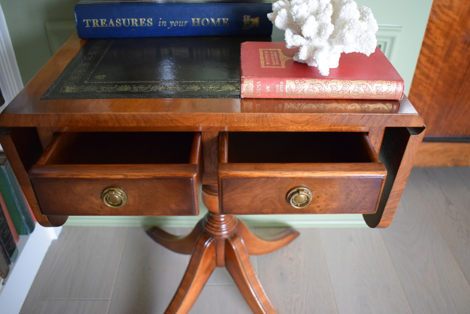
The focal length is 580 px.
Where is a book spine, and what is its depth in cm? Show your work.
Pixel: (321, 89)
Edge pixels: (240, 87), (403, 90)
Apparent span = √((403 - 240)² + (90 - 87)²) = 163 px
Actual span ≈ 19.1 cm
Depth = focal length × actual span / apparent span = 580 × 19.1 / 163 = 68.0 cm
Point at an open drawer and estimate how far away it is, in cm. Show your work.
Pixel: (118, 174)
Edge pixels: (29, 177), (199, 170)
Apparent span = √((199 - 29)² + (177 - 170)²) = 170 px
Actual span ≈ 20.1 cm
Depth = focal length × actual span / apparent span = 580 × 20.1 / 170 = 68.6 cm
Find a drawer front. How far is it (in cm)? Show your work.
Pixel: (125, 178)
Edge pixels: (33, 187), (197, 190)
Apparent span = √((197 - 33)² + (190 - 187)²) = 164 px
Actual span ≈ 19.0 cm
Depth = focal length × actual span / apparent span = 580 × 19.0 / 164 = 67.2 cm
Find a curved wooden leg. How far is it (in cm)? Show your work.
Pixel: (264, 243)
Edge pixels: (241, 238), (296, 237)
Apparent span = √((296 - 241)² + (238 - 237)²) = 55 px
Actual span ≈ 10.9 cm
Depth = focal length × actual span / apparent span = 580 × 10.9 / 55 = 114.9 cm
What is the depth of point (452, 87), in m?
1.22
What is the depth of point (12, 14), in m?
0.95
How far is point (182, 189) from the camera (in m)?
0.67
